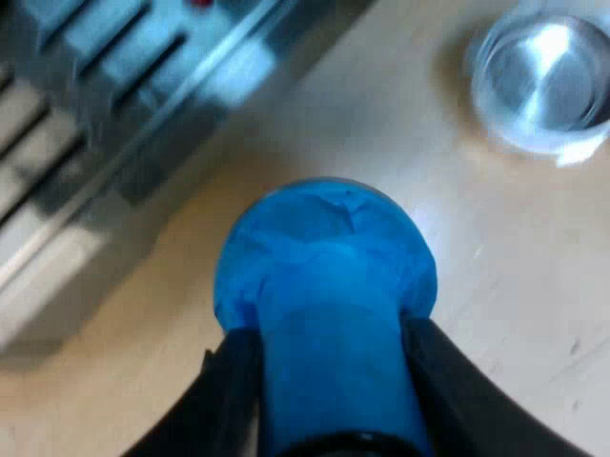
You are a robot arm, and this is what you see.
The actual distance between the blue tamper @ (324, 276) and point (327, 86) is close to 0.160 m.
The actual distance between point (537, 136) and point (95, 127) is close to 0.170 m.
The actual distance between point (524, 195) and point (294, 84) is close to 0.112 m.
